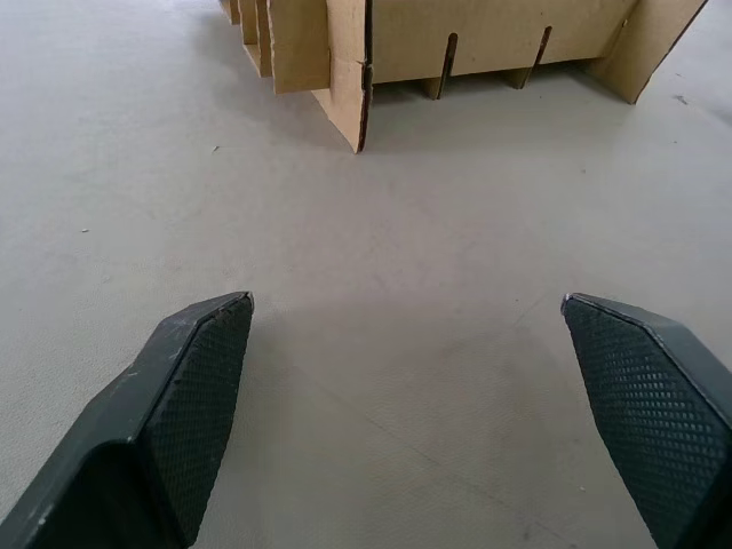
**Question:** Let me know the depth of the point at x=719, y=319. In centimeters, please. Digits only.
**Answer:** 11.4

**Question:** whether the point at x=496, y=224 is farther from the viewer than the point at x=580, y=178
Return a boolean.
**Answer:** False

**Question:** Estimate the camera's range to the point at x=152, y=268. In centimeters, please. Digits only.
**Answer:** 11.0

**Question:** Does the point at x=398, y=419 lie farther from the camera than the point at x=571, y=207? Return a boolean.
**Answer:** False

